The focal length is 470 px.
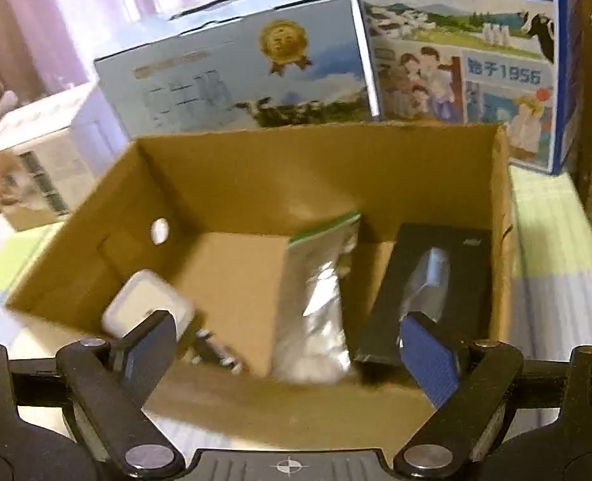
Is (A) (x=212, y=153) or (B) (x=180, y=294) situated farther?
(B) (x=180, y=294)

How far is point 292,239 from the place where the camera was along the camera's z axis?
0.457 metres

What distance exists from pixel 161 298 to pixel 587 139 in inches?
20.31

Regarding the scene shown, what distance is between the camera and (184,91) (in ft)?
1.513

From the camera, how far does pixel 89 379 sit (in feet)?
0.260

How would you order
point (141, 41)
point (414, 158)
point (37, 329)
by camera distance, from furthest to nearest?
point (141, 41)
point (414, 158)
point (37, 329)

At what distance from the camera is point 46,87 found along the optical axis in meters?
1.547

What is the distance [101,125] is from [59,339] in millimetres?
378

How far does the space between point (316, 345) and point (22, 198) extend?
1.550 feet

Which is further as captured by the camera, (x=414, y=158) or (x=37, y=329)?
(x=414, y=158)

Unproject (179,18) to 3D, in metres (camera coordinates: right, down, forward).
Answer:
(-0.125, -0.236, 0.458)

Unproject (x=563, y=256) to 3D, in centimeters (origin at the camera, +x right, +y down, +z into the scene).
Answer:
(23.2, 1.7, 36.8)

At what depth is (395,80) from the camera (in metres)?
0.493

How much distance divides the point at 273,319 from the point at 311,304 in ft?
0.242

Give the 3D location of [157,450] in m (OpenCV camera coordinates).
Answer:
(-0.019, 0.030, 0.060)

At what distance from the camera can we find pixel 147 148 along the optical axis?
435 mm

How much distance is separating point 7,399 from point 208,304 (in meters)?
0.374

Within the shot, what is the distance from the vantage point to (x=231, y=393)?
24.8 cm

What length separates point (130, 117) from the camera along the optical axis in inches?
19.07

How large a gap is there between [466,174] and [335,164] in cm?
10.6

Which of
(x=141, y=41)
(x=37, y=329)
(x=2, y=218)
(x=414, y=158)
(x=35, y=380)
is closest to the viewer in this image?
(x=35, y=380)

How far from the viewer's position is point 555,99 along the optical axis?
1.236 feet

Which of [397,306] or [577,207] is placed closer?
[397,306]
